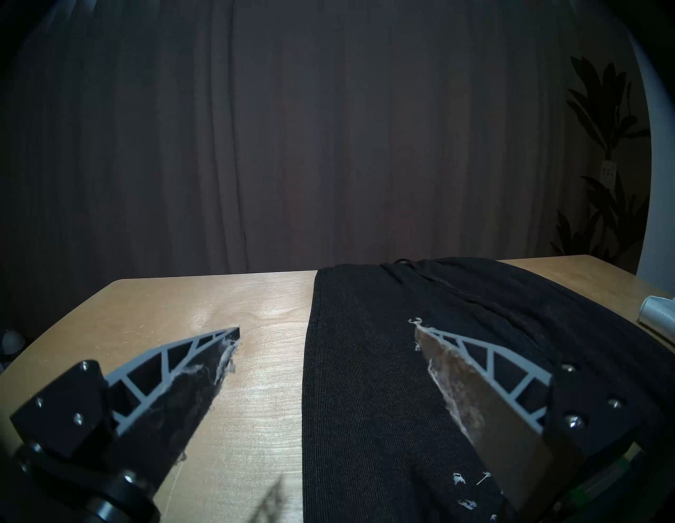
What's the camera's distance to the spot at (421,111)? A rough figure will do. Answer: 103 centimeters
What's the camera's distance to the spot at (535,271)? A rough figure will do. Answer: 50 centimeters
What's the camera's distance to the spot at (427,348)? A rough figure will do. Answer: 10 centimeters
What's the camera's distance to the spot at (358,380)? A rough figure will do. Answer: 24 centimeters
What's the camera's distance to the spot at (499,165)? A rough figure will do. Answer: 109 centimeters
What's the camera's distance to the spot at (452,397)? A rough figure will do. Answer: 8 centimeters
